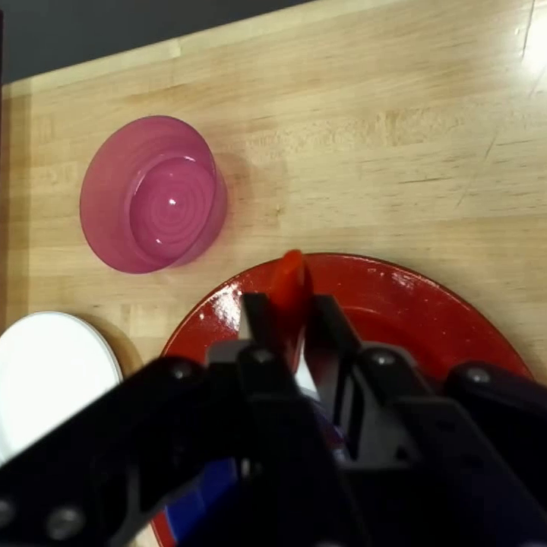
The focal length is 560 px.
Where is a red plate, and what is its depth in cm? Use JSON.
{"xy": [406, 312], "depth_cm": 33.9}
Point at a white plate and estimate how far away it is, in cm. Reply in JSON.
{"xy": [52, 369], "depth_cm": 48.0}
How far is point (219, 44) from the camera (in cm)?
44.9
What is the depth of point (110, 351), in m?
0.447
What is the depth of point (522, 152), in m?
0.334
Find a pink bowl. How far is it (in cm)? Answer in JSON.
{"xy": [153, 188], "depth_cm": 45.4}
